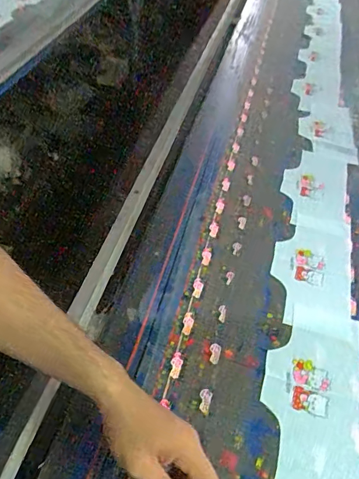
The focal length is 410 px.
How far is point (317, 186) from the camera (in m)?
0.885
